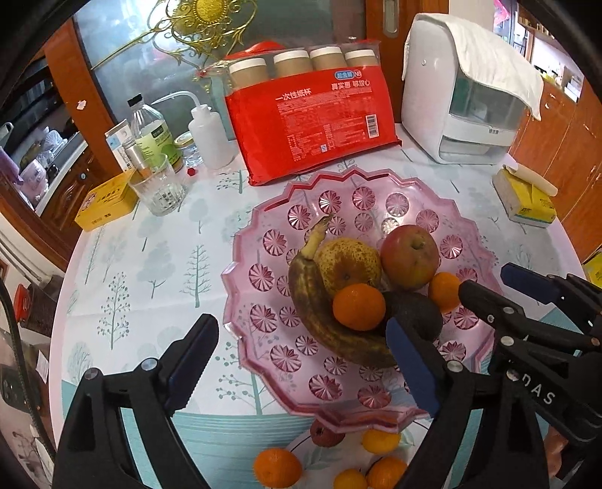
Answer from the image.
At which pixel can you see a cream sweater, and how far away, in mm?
This image doesn't seem to have a cream sweater in it.

What's the camera's distance to the surface at column 448, row 336?
Its depth is about 184 mm.

Locate the table with one point.
column 151, row 263

